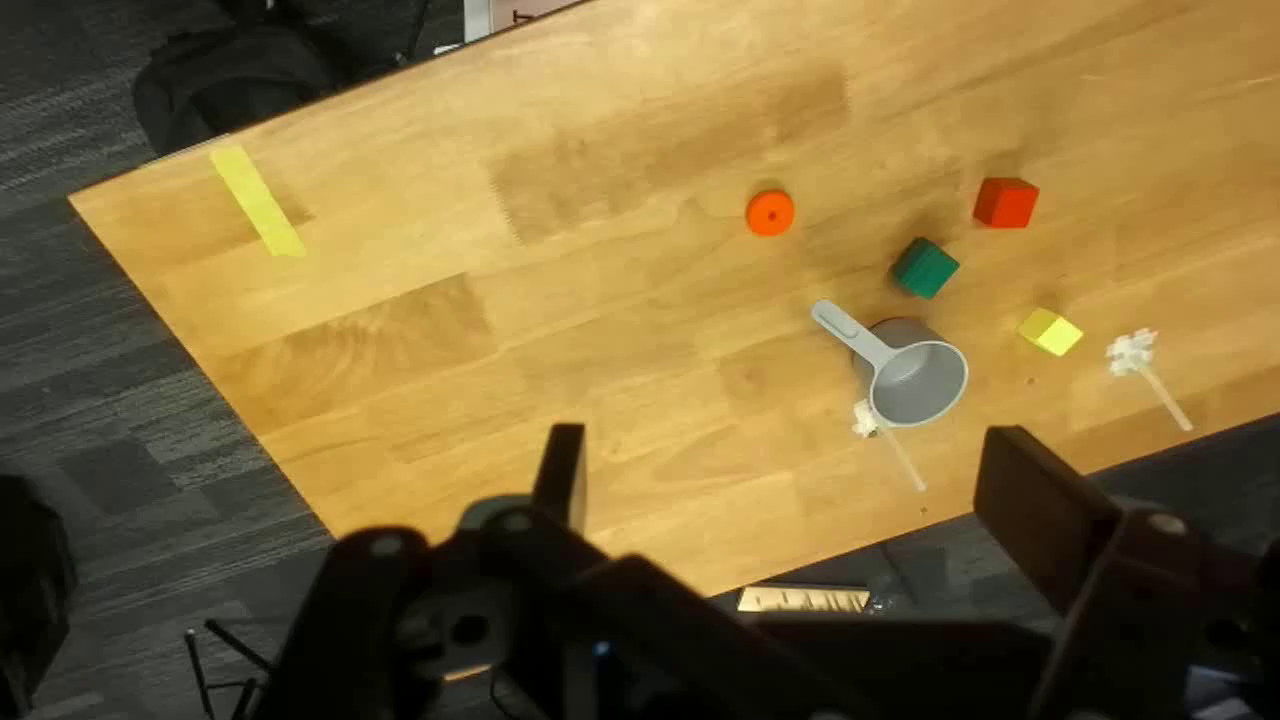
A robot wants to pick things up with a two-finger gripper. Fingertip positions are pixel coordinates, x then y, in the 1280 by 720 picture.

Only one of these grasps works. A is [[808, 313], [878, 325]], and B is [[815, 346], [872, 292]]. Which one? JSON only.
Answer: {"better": "B", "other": "too_narrow"}

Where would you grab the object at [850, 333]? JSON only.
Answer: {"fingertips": [[836, 346], [878, 315]]}

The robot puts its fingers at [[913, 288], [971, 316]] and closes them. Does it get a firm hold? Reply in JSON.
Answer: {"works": false, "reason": "finger_hits_object"}

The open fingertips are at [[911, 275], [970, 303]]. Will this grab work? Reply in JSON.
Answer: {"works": false, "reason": "finger_hits_object"}

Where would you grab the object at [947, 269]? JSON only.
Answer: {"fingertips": [[904, 301], [930, 217]]}

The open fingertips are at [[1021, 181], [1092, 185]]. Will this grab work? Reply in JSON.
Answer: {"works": false, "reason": "finger_hits_object"}

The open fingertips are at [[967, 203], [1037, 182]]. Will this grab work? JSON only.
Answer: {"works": true}

